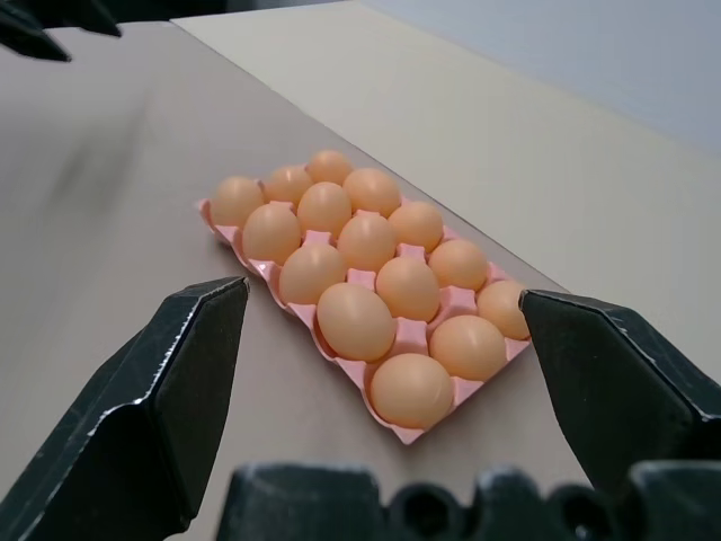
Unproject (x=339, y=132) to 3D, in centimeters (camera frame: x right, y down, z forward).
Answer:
(-1.7, -14.7, 48.2)

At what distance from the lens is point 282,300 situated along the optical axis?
27.0cm

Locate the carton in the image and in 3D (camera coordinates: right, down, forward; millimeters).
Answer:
(344,364), at (-6, 51, 235)

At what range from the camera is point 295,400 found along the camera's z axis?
0.250 metres

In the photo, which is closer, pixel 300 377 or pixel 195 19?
pixel 300 377

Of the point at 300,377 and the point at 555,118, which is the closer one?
the point at 300,377

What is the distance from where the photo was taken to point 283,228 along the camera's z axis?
29.8 cm

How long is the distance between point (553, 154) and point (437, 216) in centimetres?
24.7

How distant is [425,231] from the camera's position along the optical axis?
309 mm

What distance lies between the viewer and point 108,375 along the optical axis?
0.197 ft

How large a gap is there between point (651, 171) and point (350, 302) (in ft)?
1.342

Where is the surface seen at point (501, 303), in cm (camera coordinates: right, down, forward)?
(8.8, 2.1, 26.7)

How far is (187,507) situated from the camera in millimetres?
66

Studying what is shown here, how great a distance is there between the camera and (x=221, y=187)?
33.6cm

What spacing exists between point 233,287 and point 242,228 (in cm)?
24.1

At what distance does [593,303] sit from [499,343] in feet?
0.562

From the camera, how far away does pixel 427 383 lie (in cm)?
21.9

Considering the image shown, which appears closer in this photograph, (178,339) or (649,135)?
(178,339)
